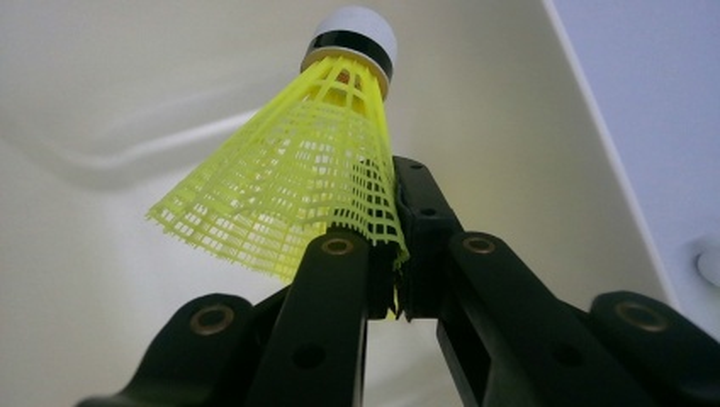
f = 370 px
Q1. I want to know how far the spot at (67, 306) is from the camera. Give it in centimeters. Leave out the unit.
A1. 19.1

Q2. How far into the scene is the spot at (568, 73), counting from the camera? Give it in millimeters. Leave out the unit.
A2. 253

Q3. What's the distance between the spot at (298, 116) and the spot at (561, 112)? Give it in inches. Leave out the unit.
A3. 8.6

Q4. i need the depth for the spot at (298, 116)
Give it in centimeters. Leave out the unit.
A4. 9.6

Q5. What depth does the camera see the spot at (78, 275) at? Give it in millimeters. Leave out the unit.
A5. 193

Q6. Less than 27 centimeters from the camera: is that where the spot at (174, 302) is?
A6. Yes.

